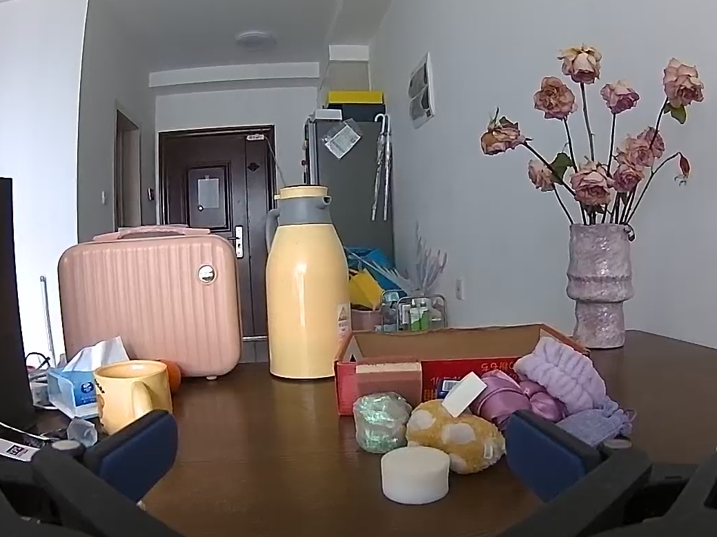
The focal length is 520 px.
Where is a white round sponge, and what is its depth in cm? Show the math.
Location: (413, 474)
Edges: (381, 475), (448, 475)
Size in the image = 448 - 381 = 67 px
Actual size ~ 5.6 cm
Depth = focal length * actual size / size in the image = 520 * 5.6 / 67 = 43.5 cm
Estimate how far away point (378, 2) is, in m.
3.18
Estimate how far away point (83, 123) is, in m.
2.81
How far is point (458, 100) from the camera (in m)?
2.17
